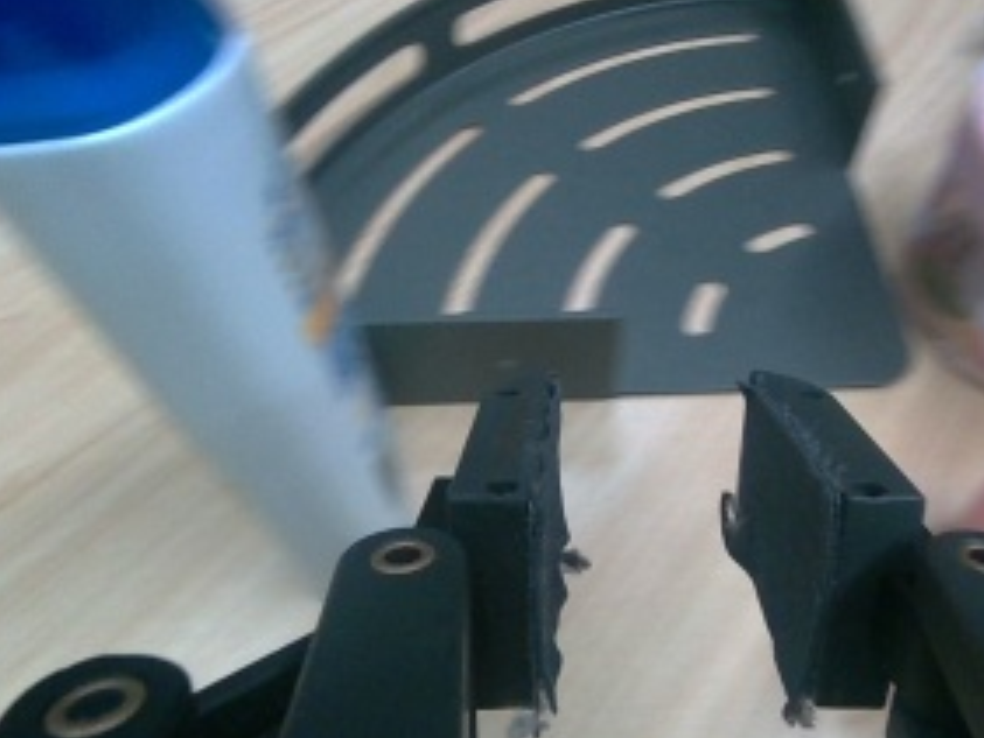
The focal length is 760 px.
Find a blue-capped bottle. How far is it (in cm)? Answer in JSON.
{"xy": [89, 89], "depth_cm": 8.6}
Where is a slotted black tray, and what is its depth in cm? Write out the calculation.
Location: (583, 194)
Opposite edges: (320, 203), (845, 181)
Apparent size = √((845 - 320)² + (203 - 181)²) = 525 px
Real size ≈ 20.0 cm
Depth = focal length · real size / apparent size = 760 · 20.0 / 525 = 29.0 cm
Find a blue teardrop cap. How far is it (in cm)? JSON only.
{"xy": [33, 68], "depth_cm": 8.2}
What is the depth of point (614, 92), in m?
0.321
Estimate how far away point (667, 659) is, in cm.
19.9
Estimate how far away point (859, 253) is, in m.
0.274
